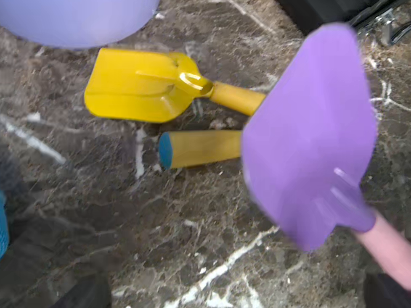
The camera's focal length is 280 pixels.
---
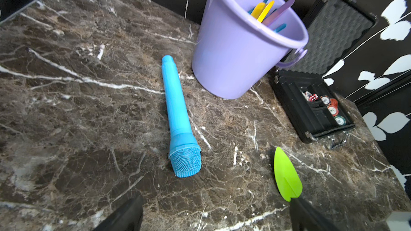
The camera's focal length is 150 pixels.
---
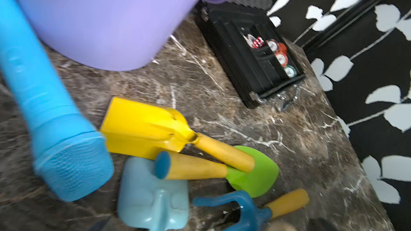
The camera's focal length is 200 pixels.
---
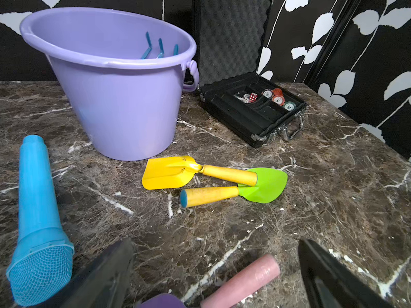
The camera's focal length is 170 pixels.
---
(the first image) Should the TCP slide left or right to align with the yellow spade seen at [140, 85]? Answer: left
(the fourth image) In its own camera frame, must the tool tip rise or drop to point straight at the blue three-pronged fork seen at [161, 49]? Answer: up
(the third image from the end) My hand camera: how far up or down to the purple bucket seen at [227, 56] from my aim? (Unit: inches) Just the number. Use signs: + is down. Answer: -2.3
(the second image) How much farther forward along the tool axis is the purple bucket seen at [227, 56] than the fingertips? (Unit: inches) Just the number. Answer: 8.5
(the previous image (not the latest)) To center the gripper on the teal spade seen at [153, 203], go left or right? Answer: left
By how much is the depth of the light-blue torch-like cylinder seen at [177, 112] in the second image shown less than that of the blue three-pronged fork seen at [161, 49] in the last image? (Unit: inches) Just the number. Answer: 3.1
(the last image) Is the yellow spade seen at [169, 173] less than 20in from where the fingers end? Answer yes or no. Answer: yes
